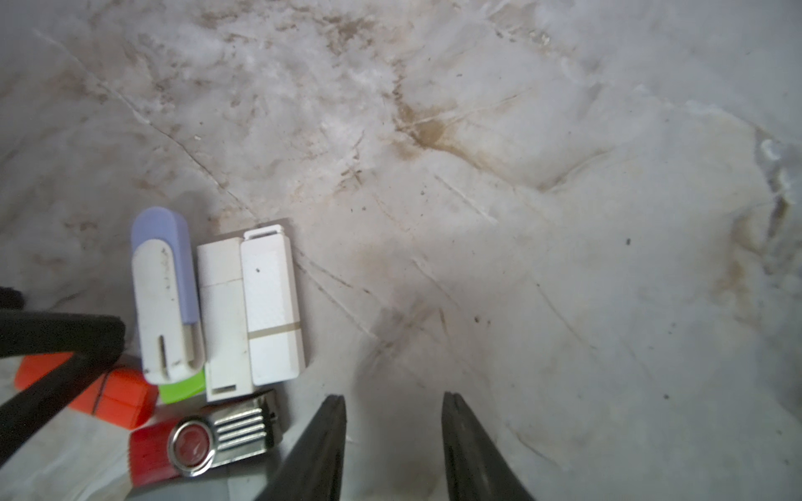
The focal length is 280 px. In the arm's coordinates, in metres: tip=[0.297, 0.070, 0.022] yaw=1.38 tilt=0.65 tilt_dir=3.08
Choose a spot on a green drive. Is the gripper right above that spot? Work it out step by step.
Green drive: at (182, 389)
Spot straight below the gripper: (400, 398)
Offset right in the picture ≈ -0.080 m
Offset up in the picture ≈ 0.003 m
Picture right, in the arm's axes = (cos(yaw), sin(yaw)) = (cos(1.38), sin(1.38)) = (0.190, 0.982)
Picture up, in the arm's axes = (-sin(yaw), cos(yaw)) = (-0.982, 0.190)
Move = offset right × picture right + offset up × picture up = -0.080 × (0.190, 0.982) + 0.003 × (-0.982, 0.190) = (-0.018, -0.078) m
Target = tip + move = (0.297, 0.070) + (-0.018, -0.078) = (0.279, -0.008) m
Distance to move = √((-0.018)² + (-0.078)²) = 0.080 m
Lined up (within 0.02 m)? 0.080 ≥ 0.02, so no
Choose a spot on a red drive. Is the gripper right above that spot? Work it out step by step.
Red drive: at (199, 443)
Spot straight below the gripper: (400, 398)
Offset right in the picture ≈ -0.071 m
Offset up in the picture ≈ -0.013 m
Picture right, in the arm's axes = (cos(yaw), sin(yaw)) = (cos(1.38), sin(1.38)) = (0.190, 0.982)
Picture up, in the arm's axes = (-sin(yaw), cos(yaw)) = (-0.982, 0.190)
Move = offset right × picture right + offset up × picture up = -0.071 × (0.190, 0.982) + (-0.013) × (-0.982, 0.190) = (-0.001, -0.072) m
Target = tip + move = (0.297, 0.070) + (-0.001, -0.072) = (0.296, -0.002) m
Distance to move = √((-0.001)² + (-0.072)²) = 0.072 m
Lined up (within 0.02 m)? 0.072 ≥ 0.02, so no
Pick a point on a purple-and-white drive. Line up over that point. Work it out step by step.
Purple-and-white drive: at (166, 295)
Spot straight below the gripper: (400, 398)
Offset right in the picture ≈ -0.082 m
Offset up in the picture ≈ 0.035 m
Picture right, in the arm's axes = (cos(yaw), sin(yaw)) = (cos(1.38), sin(1.38)) = (0.190, 0.982)
Picture up, in the arm's axes = (-sin(yaw), cos(yaw)) = (-0.982, 0.190)
Move = offset right × picture right + offset up × picture up = -0.082 × (0.190, 0.982) + 0.035 × (-0.982, 0.190) = (-0.050, -0.074) m
Target = tip + move = (0.297, 0.070) + (-0.050, -0.074) = (0.247, -0.004) m
Distance to move = √((-0.050)² + (-0.074)²) = 0.089 m
Lined up to begin with (within 0.02 m)? 0.089 ≥ 0.02, so no
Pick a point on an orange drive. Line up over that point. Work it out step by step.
Orange drive: at (113, 395)
Spot straight below the gripper: (400, 398)
Offset right in the picture ≈ -0.105 m
Offset up in the picture ≈ 0.001 m
Picture right, in the arm's axes = (cos(yaw), sin(yaw)) = (cos(1.38), sin(1.38)) = (0.190, 0.982)
Picture up, in the arm's axes = (-sin(yaw), cos(yaw)) = (-0.982, 0.190)
Move = offset right × picture right + offset up × picture up = -0.105 × (0.190, 0.982) + 0.001 × (-0.982, 0.190) = (-0.021, -0.103) m
Target = tip + move = (0.297, 0.070) + (-0.021, -0.103) = (0.276, -0.033) m
Distance to move = √((-0.021)² + (-0.103)²) = 0.105 m
Lined up to begin with (within 0.02 m)? 0.105 ≥ 0.02, so no
